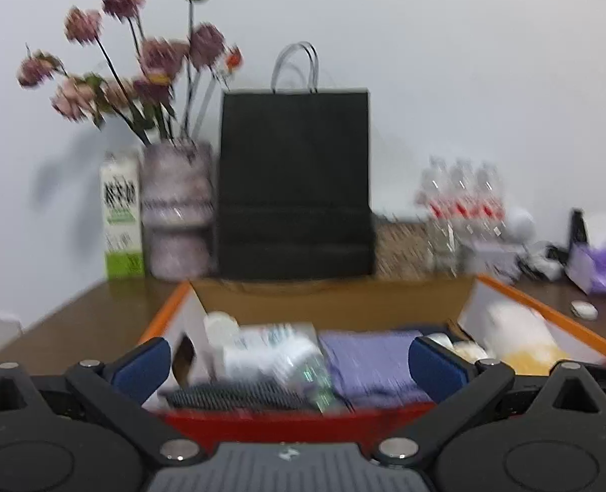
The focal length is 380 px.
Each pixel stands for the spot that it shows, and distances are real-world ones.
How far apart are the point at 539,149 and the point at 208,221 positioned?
0.73 metres

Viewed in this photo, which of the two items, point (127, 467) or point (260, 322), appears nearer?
point (127, 467)

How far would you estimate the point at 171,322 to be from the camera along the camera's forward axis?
0.28m

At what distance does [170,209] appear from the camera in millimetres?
592

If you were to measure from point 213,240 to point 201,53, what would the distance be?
323 mm

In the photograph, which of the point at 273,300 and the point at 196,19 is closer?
the point at 273,300

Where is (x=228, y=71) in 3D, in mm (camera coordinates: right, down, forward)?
(-102, -243, 477)

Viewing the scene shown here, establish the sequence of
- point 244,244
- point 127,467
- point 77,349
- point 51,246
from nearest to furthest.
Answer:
point 127,467, point 77,349, point 244,244, point 51,246

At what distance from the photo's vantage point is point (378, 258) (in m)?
0.64

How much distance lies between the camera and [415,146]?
2.322ft

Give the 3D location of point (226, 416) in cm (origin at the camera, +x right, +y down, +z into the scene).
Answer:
(-3.4, 7.7, 15.6)

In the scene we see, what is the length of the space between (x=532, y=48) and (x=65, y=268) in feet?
3.92

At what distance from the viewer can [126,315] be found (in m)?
0.46

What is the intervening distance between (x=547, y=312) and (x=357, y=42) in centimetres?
61.2

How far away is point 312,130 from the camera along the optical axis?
0.59 metres

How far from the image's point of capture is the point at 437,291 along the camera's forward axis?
400mm

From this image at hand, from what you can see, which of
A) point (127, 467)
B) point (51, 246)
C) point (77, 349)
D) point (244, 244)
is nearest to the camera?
point (127, 467)

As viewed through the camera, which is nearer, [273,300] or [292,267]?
[273,300]

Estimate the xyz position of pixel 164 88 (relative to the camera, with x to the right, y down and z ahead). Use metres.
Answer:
(-0.203, -0.234, 0.495)

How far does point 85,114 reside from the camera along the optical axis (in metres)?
0.50

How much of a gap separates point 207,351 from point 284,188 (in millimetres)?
343

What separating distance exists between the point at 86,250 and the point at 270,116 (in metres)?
0.49

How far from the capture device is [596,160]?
0.72 m
